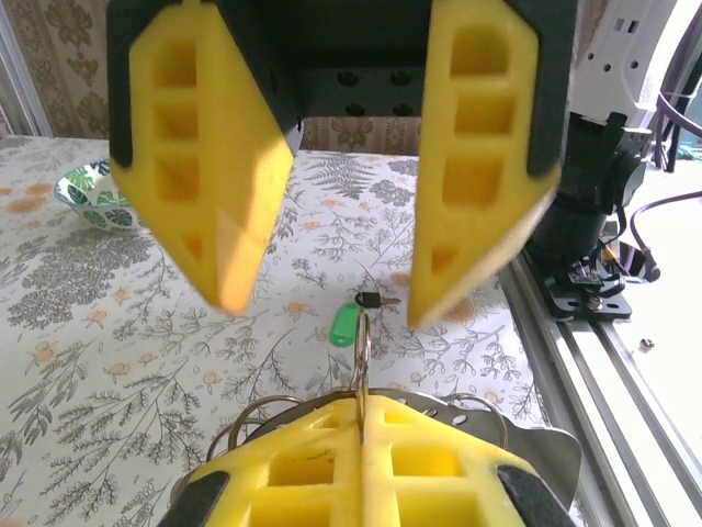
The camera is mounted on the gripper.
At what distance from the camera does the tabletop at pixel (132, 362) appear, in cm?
31.5 centimetres

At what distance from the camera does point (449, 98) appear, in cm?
7.7 centimetres

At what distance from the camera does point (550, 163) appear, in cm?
7.6 centimetres

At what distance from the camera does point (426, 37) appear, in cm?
11.3 centimetres

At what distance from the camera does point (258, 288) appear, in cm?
39.0 centimetres

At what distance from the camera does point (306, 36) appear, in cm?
11.6 centimetres

